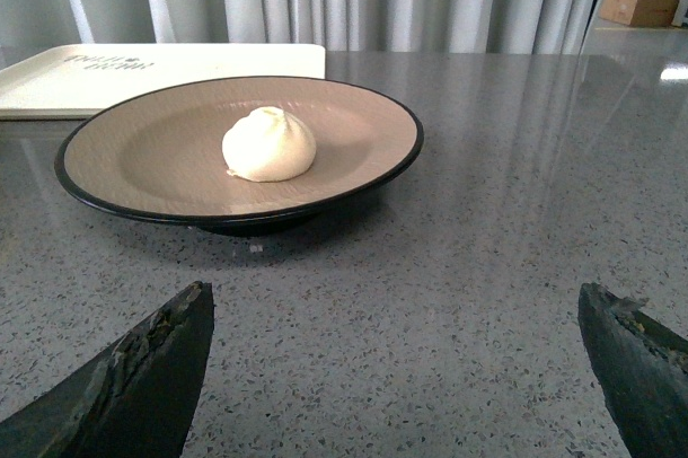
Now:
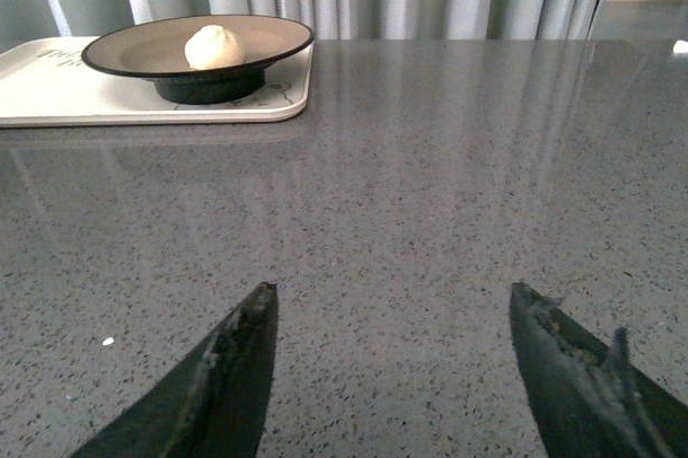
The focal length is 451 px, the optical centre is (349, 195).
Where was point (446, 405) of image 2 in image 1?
[469, 337]
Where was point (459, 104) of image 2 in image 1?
[464, 105]
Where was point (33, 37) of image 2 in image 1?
[57, 42]
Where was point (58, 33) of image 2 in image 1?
[79, 35]
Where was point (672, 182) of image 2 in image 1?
[662, 170]
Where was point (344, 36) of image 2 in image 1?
[353, 46]
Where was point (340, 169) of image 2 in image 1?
hidden
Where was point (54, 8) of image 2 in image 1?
[79, 15]
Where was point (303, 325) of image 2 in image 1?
[338, 276]
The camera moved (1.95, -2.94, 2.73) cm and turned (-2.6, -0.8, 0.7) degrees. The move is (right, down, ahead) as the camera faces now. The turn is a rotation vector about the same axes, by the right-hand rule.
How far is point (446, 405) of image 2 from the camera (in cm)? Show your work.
Same point in image 1: (469, 337)
Lens distortion: small
Corrected for the turn = (469, 337) rotated by (2.6, 0.8, -0.7) degrees = (476, 314)
Shift in y = 314 − 405 = -91 px
Pixels from centre = 314 − 195 = 119 px
Depth = (focal length × move down − pixels from centre × move ahead) / shift = (451 × (-2.94) − 119 × 2.73) / (-91) = (-1325.94 − 324.87) / (-91) = -1650.81 / (-91) = 18.1 cm
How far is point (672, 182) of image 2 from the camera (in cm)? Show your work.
Same point in image 1: (662, 170)
Lens distortion: small
Corrected for the turn = (662, 170) rotated by (2.6, 0.8, -0.7) degrees = (672, 145)
Shift in y = 145 − 182 = -37 px
Pixels from centre = 145 − 195 = -50 px
Depth = (focal length × move down − pixels from centre × move ahead) / shift = (451 × (-2.94) − (-50) × 2.73) / (-37) = (-1325.94 − (-136.5)) / (-37) = -1189.44 / (-37) = 32.1 cm
